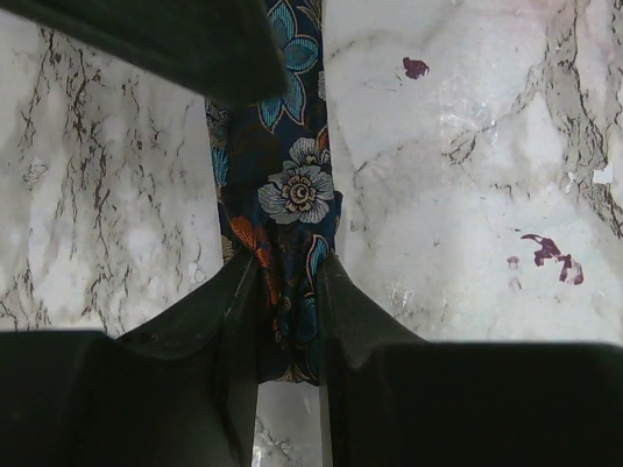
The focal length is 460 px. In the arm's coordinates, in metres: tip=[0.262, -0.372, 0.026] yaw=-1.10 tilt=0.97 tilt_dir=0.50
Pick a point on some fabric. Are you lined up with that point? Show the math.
Fabric: pixel (278, 200)
Where the gripper would land if lowered straight down: (289, 258)
Gap right in the picture ~ -0.003 m
Gap up in the picture ~ 0.018 m
Picture right, in the arm's axes = (cos(yaw), sin(yaw)) = (cos(-1.10), sin(-1.10)) = (0.454, -0.891)
Picture up, in the arm's axes = (-sin(yaw), cos(yaw)) = (0.891, 0.454)
Move = gap right * picture right + gap up * picture up = -0.003 * (0.454, -0.891) + 0.018 * (0.891, 0.454) = (0.015, 0.011) m
New position = tip + move = (0.262, -0.372) + (0.015, 0.011) = (0.277, -0.361) m
Length of the move = sqrt(0.015**2 + 0.011**2) = 0.019 m
Lined up (within 0.02 m)? 0.019 < 0.02, so yes
